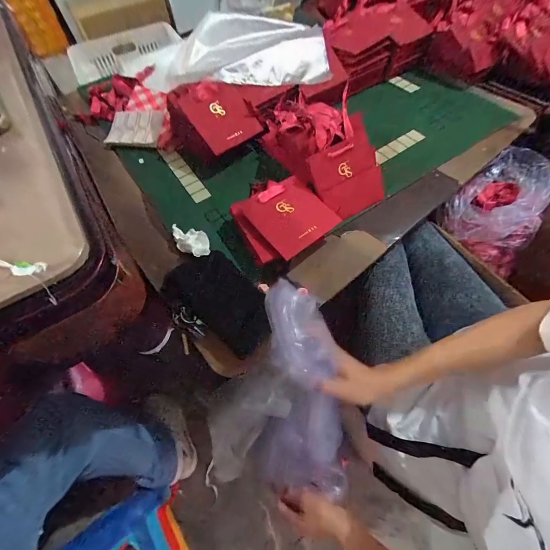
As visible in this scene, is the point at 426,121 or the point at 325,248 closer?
the point at 325,248

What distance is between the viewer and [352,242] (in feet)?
1.78

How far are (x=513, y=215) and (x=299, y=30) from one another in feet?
2.36

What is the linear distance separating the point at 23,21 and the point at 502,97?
8.692ft

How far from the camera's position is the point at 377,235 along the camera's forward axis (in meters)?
0.56

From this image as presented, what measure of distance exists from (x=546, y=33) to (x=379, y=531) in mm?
1302

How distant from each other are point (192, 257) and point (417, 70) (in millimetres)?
801

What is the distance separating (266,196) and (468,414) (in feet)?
1.55

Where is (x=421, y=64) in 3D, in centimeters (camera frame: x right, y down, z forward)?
(39.5, -56.7, 74.9)

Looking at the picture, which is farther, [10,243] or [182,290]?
[182,290]

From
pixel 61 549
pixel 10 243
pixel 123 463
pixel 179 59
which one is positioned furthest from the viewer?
pixel 179 59

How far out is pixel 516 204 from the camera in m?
0.64

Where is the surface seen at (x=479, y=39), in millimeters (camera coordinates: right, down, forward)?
(542, -623, 735)

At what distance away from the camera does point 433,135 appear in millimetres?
673

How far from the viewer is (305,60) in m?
0.71

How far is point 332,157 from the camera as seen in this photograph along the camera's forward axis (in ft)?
1.71

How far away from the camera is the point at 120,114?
724 mm

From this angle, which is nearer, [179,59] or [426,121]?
[426,121]

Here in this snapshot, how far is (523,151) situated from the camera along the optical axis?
2.149 ft

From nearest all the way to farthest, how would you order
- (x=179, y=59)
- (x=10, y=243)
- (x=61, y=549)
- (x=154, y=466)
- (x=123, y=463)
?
(x=10, y=243)
(x=61, y=549)
(x=123, y=463)
(x=154, y=466)
(x=179, y=59)

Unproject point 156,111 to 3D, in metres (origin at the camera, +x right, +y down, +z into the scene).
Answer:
(-0.305, -0.418, 0.701)

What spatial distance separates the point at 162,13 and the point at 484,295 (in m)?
2.61

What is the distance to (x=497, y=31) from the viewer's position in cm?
73.2
